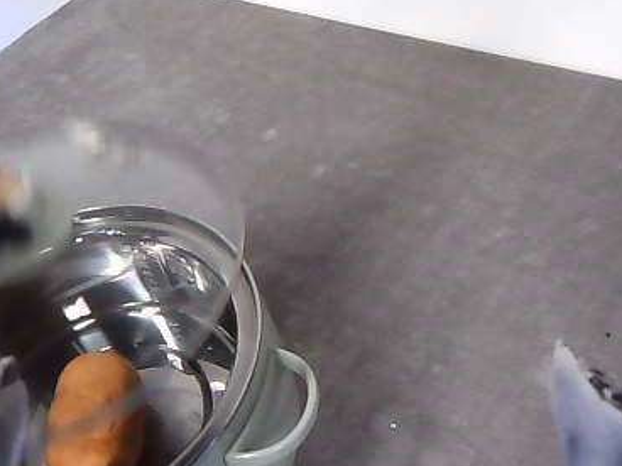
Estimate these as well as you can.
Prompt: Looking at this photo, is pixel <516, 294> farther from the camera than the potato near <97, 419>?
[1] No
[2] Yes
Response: 2

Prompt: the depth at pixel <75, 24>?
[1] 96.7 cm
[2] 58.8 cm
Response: 1

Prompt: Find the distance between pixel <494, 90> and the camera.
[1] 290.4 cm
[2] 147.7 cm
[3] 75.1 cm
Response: 3

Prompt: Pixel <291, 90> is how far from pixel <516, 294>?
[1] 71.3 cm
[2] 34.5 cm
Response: 2

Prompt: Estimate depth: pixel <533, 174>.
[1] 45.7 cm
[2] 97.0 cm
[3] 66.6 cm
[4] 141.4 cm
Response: 3

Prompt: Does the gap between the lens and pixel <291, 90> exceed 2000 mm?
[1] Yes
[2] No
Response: 2

